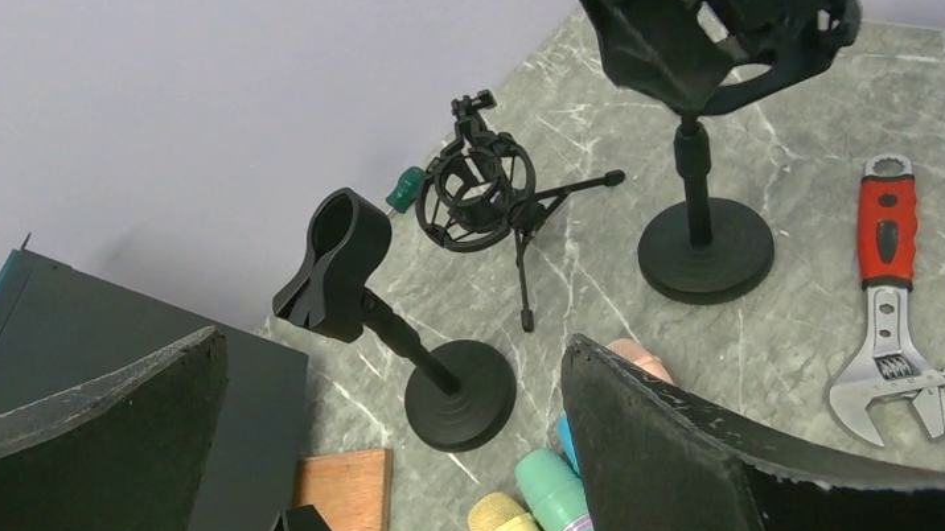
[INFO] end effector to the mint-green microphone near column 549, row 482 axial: 6.7 centimetres
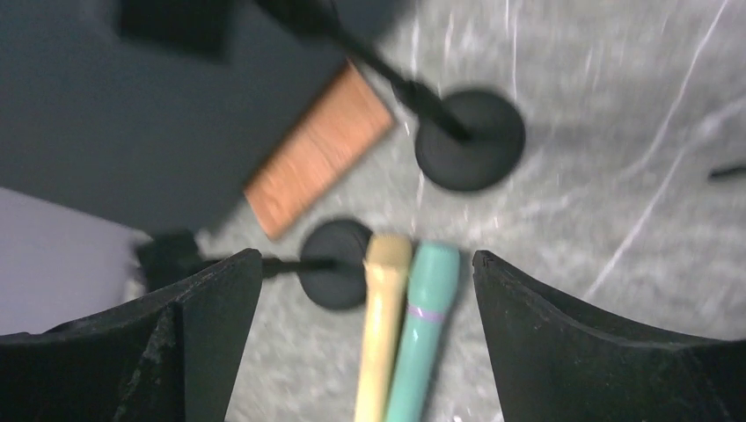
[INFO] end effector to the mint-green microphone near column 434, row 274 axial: 9.8 centimetres
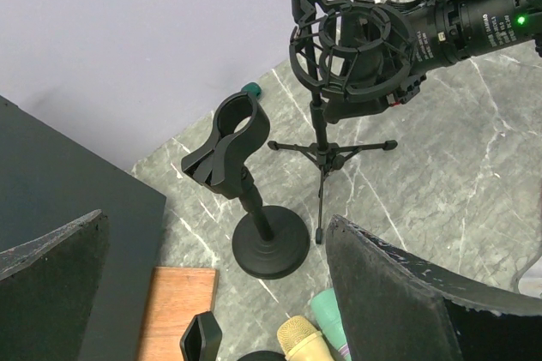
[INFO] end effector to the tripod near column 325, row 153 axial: 27.8 centimetres
